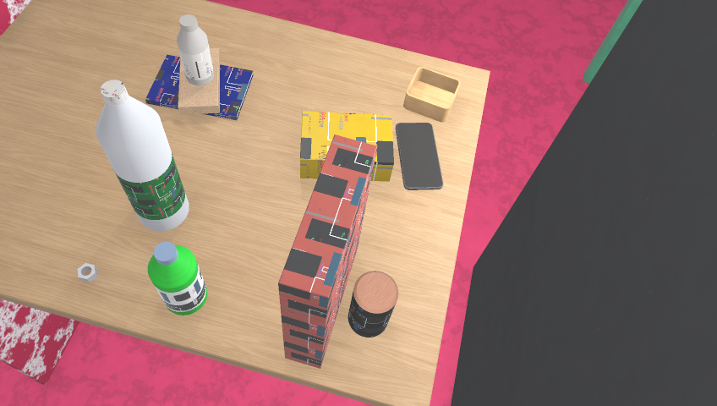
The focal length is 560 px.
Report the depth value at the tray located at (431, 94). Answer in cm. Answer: 118.0 centimetres
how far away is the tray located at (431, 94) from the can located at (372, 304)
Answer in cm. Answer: 54.4 centimetres
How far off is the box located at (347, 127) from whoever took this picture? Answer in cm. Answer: 104.1 centimetres
